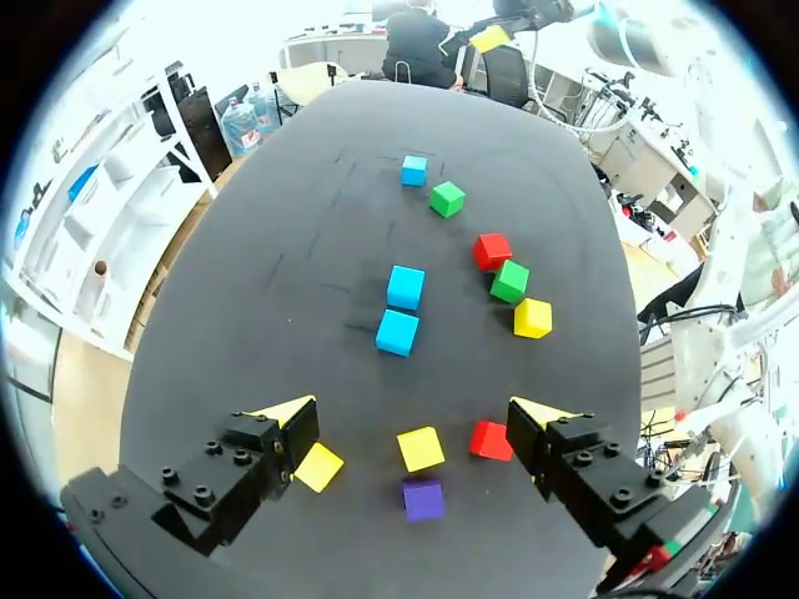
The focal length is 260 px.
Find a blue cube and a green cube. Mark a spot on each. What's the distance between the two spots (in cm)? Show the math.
Blue cube: pixel (397, 327), depth ≈ 22.6 cm
Green cube: pixel (508, 287), depth ≈ 25.5 cm
Offset across the image ≈ 11.7 cm
Depth offset = 25.5 − 22.6 = 2.9 cm
Total distance = √(offset across the image² + depth offset²) = √(11.7² + 2.9²) = 12.1 cm
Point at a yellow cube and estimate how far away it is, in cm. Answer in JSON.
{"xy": [420, 446], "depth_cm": 18.6}
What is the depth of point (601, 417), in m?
0.229
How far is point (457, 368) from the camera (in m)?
0.244
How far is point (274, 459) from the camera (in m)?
0.063
